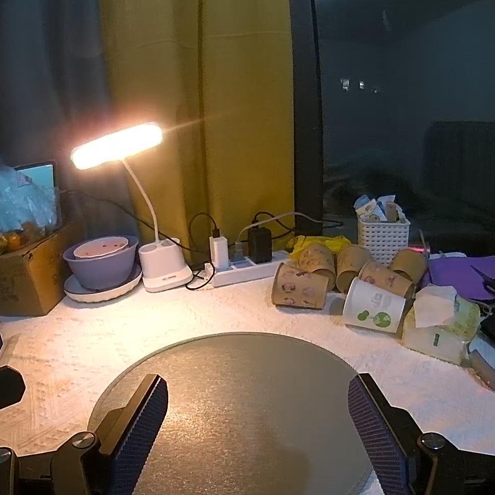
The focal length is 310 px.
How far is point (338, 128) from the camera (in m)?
0.625
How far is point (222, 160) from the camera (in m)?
0.571
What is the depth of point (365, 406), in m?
0.100
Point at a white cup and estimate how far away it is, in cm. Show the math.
Location: (370, 307)
Endpoints: (368, 328), (379, 287)
Size in pixels = √((379 − 368)² + (328 − 287)²) = 42 px
Real size ≈ 5.9 cm
Distance = focal length × real size / size in pixels = 310 × 5.9 / 42 = 43.5 cm
